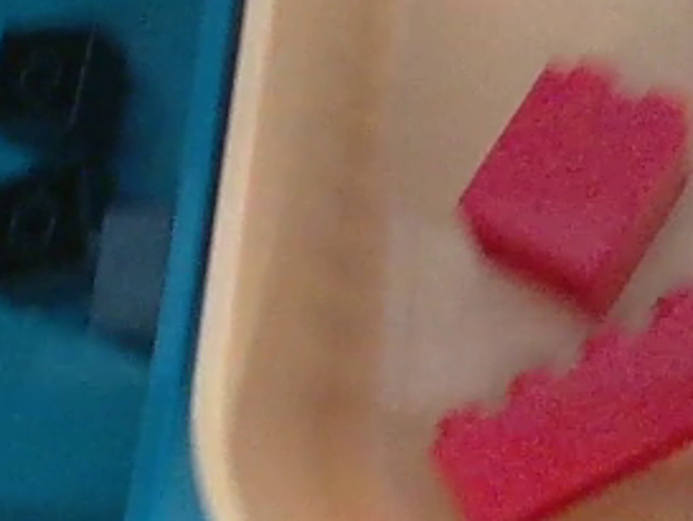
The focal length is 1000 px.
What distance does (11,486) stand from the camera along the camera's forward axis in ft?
0.83

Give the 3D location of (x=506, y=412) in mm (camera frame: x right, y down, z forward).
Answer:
(30, 29, 196)

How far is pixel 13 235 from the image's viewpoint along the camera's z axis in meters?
0.25

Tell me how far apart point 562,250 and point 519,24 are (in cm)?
7.8

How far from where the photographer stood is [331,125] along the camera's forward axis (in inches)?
9.14

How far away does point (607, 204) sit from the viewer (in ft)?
0.67

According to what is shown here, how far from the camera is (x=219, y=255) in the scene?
186 mm

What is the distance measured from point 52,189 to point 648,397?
0.491 feet

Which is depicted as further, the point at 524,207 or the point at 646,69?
the point at 646,69

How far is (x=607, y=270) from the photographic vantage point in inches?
8.16

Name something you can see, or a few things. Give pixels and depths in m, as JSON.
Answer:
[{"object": "orange tub", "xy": [272, 242], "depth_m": 0.200}]

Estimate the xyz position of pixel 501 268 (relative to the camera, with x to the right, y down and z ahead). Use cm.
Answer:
(3.5, 0.2, 23.5)

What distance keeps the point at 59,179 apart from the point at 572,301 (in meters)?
0.13

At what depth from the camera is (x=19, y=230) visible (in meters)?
0.25

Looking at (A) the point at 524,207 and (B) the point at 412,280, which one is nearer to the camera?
(A) the point at 524,207

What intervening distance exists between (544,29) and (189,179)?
4.25 inches

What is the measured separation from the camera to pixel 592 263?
0.20 metres

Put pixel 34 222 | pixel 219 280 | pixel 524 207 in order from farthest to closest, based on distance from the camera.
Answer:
pixel 34 222, pixel 524 207, pixel 219 280
